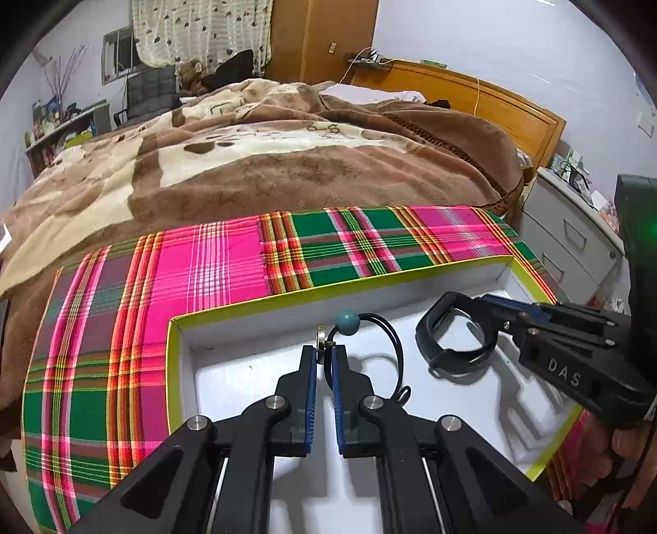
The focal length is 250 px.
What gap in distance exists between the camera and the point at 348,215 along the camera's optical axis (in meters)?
0.250

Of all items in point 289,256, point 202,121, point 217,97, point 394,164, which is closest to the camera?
point 289,256

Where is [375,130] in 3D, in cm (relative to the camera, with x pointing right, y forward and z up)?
(17.0, 73.4, 54.0)

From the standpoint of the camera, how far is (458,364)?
13.4cm

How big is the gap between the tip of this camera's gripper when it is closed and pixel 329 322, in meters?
0.026

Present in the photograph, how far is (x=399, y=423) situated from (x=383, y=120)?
915mm

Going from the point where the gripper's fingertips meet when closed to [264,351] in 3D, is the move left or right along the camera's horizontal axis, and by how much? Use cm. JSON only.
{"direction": "left", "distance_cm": 3.6}

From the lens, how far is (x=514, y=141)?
75.4cm

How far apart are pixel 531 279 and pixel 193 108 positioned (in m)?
1.179

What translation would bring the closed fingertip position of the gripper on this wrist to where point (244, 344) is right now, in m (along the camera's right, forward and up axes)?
(-0.048, 0.011, 0.001)

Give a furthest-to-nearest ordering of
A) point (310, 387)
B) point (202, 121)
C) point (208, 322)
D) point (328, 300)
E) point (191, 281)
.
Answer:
point (202, 121), point (191, 281), point (328, 300), point (208, 322), point (310, 387)

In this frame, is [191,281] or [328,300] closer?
[328,300]

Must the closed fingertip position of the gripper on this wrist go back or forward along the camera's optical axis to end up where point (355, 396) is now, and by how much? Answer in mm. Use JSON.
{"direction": "back", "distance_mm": 45}

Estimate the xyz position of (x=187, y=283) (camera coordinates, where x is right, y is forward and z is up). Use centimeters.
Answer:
(-10.4, 17.1, 0.3)

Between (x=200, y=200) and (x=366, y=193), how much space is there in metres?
0.279

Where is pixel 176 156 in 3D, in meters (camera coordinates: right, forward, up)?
(-0.339, 0.446, 0.298)

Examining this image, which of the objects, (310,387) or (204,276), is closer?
(310,387)

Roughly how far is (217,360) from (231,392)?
22 mm

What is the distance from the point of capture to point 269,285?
0.587 feet

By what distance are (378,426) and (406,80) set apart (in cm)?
172.8

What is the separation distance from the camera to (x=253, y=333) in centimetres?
13.7

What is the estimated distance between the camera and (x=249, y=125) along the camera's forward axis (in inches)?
26.23

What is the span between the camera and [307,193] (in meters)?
0.396

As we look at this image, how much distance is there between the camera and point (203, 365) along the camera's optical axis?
0.431ft

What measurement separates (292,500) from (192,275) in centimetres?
16.7

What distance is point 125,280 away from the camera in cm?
16.4

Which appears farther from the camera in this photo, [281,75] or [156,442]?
[281,75]
